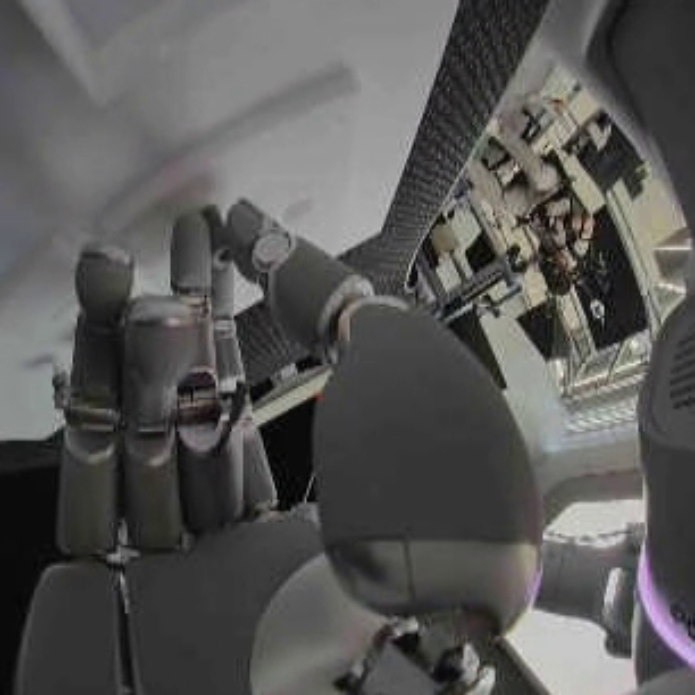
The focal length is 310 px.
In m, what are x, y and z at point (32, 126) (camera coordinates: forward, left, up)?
(0.044, 0.082, 0.050)

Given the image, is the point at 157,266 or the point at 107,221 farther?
the point at 157,266

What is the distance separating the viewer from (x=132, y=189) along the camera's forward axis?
0.086 metres

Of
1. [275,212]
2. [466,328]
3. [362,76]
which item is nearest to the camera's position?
[362,76]

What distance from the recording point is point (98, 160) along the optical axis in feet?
0.224

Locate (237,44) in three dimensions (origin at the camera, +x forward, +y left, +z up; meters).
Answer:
(0.069, 0.029, 0.073)

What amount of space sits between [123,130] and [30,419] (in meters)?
0.243

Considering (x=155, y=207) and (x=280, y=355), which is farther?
(x=280, y=355)

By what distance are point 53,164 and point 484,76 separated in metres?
0.226

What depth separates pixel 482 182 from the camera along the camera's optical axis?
2.296m

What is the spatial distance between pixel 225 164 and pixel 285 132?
2.6 cm

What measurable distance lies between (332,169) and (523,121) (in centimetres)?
259.3

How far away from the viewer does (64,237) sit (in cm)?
7.9

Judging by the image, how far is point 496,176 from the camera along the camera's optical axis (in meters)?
2.321

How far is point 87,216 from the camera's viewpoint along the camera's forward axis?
8.1 centimetres

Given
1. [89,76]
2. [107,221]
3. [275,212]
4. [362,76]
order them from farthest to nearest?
[275,212] → [362,76] → [107,221] → [89,76]

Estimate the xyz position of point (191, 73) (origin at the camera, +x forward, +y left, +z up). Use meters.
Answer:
(0.068, 0.043, 0.066)

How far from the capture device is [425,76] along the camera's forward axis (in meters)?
0.131

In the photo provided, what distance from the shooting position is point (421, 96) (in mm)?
143

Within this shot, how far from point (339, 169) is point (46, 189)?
13.9 cm

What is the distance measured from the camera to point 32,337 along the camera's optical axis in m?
0.102

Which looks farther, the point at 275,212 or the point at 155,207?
the point at 275,212

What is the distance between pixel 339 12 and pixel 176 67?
0.184 ft
